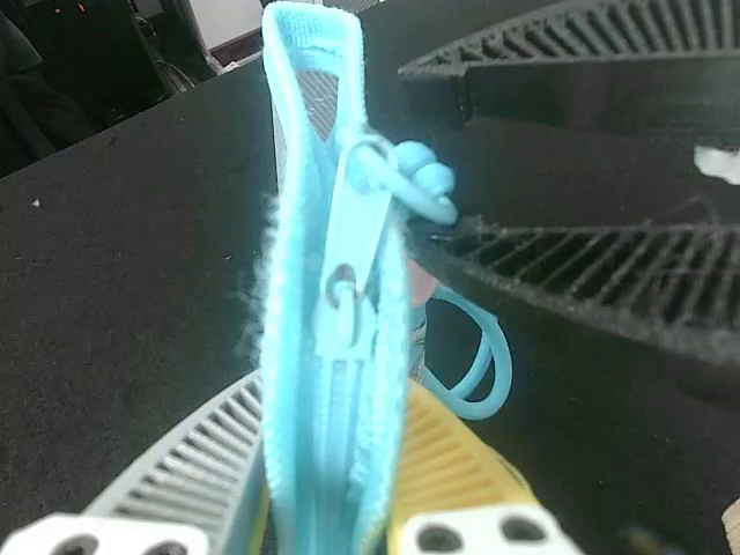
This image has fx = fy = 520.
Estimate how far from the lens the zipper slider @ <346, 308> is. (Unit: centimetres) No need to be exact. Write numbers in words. Nine centimetres
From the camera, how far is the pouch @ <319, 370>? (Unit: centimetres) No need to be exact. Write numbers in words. Nine centimetres
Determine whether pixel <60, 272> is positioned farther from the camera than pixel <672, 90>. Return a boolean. True
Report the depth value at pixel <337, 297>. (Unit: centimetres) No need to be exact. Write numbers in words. Nine centimetres
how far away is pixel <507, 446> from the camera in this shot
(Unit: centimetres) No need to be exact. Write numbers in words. Twenty-seven centimetres
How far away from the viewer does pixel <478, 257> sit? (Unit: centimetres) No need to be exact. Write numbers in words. Eleven centimetres
